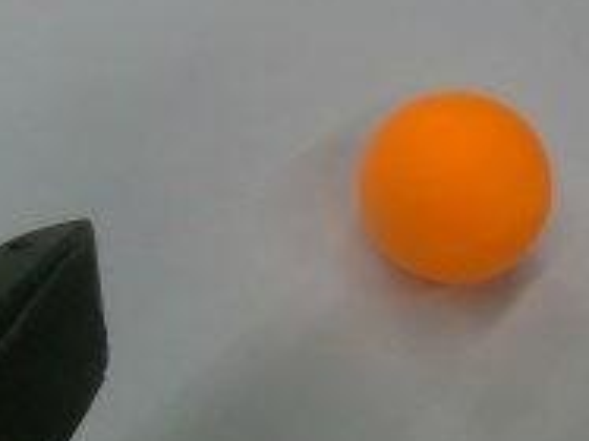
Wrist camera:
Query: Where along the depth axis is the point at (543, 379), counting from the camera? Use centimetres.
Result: 14.1 cm.
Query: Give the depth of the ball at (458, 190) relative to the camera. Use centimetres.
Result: 12.6 cm.
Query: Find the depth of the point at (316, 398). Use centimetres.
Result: 13.6 cm.
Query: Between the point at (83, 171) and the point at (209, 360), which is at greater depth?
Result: The point at (83, 171).
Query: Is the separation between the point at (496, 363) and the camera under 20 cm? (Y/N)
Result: Y.
